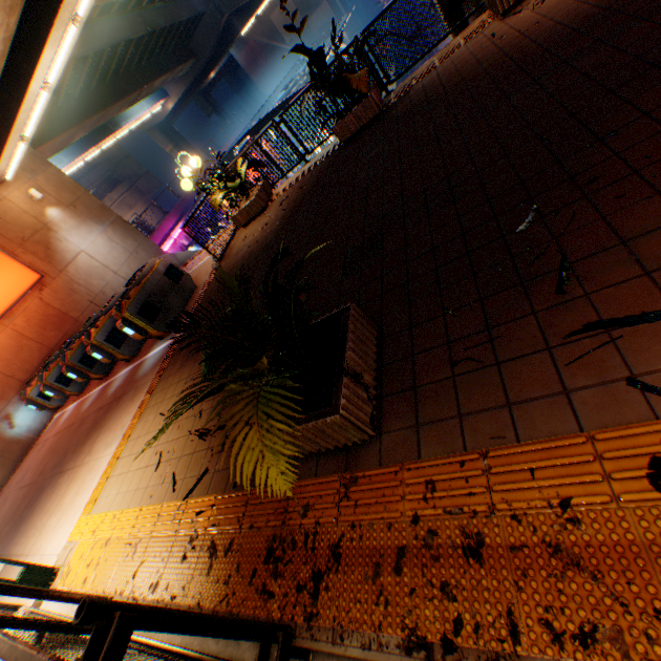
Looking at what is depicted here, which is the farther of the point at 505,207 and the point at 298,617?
the point at 505,207

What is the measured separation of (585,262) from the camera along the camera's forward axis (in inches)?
84.1

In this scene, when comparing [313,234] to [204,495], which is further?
[313,234]

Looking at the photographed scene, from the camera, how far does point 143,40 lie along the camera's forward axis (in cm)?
2434

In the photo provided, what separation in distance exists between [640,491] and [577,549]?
0.35 meters

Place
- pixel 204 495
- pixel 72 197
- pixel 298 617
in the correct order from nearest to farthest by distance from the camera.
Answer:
pixel 298 617, pixel 204 495, pixel 72 197

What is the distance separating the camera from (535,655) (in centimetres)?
131

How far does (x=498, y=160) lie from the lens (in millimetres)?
3399

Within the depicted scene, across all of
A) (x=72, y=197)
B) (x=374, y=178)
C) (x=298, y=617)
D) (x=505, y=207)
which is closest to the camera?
(x=298, y=617)

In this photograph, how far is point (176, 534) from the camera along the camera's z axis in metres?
3.23

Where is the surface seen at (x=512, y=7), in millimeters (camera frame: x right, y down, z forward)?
(3001, -5321, 5559)

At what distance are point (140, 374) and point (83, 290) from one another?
9318 millimetres

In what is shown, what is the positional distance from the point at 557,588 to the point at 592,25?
212 inches

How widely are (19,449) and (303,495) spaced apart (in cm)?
1322

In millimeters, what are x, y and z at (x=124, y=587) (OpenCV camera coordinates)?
(-2028, 2522, 3289)

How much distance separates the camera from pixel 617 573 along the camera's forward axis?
4.24 ft

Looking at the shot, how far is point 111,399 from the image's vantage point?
796 cm

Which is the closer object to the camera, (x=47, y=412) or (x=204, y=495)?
(x=204, y=495)

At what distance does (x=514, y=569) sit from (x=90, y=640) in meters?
1.83

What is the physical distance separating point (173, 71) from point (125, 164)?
78.8 ft

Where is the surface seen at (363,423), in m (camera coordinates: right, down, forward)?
(0.23, 0.63, 2.29)

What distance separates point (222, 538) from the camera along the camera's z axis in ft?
9.16

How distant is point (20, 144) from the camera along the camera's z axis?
1183 cm
